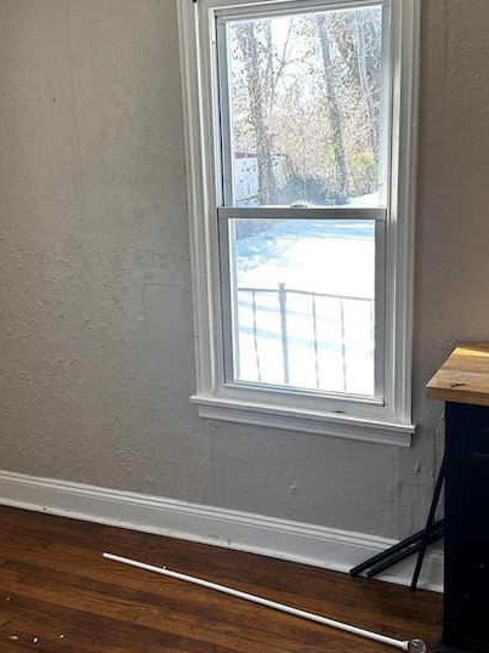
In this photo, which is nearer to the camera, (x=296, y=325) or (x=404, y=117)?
(x=404, y=117)

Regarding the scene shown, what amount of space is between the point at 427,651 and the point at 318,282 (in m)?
1.23

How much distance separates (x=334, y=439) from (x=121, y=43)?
64.4 inches

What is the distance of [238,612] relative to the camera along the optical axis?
7.51 ft

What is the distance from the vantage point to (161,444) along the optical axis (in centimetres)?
277

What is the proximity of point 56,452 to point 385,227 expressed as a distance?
5.71 feet

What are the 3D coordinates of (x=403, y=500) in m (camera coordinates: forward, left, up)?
(2.37, -0.56, -0.61)

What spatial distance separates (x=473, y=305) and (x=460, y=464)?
21.9 inches

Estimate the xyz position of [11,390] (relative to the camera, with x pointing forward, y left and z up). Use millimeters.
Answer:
(3035, 1030, -281)

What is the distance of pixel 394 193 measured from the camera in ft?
7.11

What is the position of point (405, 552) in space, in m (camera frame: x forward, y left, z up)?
(2.37, -0.57, -0.79)

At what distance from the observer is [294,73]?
2269 mm

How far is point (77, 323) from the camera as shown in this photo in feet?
9.25

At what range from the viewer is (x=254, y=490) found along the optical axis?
2.62 metres

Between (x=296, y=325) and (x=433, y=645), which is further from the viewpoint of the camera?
(x=296, y=325)

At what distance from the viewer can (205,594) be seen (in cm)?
240

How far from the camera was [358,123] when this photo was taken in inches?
87.0

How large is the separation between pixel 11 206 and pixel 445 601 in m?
2.21

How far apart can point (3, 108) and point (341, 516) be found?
2.08m

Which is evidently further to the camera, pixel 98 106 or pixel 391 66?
pixel 98 106

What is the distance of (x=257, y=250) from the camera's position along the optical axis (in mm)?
2467
